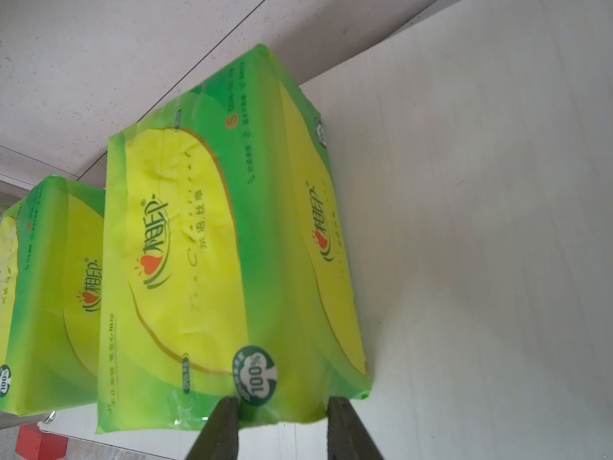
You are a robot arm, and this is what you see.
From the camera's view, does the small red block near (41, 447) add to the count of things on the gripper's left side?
Yes
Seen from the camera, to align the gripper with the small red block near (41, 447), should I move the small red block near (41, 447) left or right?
Right
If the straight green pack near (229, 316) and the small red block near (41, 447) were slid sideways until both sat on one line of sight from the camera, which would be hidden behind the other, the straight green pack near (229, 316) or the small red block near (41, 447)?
The small red block
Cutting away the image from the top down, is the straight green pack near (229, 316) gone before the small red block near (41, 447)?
Yes
